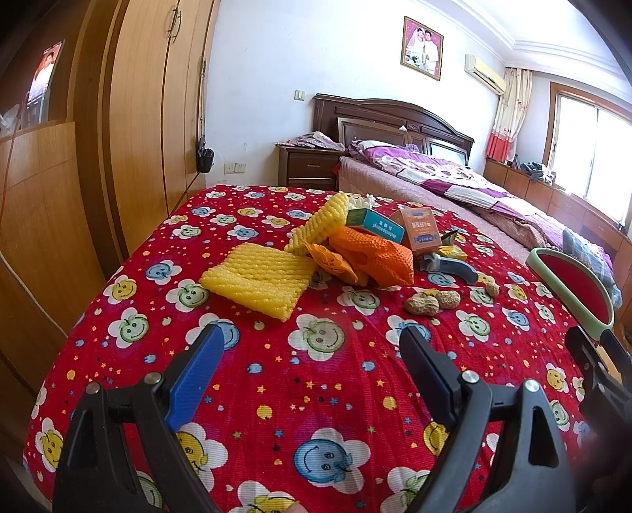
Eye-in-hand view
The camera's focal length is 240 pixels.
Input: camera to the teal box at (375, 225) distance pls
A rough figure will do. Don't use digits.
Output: Two hundred thirteen millimetres
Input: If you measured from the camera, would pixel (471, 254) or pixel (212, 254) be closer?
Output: Pixel (212, 254)
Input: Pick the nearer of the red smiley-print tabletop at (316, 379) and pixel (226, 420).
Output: Pixel (226, 420)
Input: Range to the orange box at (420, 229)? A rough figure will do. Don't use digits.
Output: Two hundred thirty-nine millimetres
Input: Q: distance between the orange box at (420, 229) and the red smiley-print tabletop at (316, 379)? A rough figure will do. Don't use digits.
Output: One hundred eighty-six millimetres
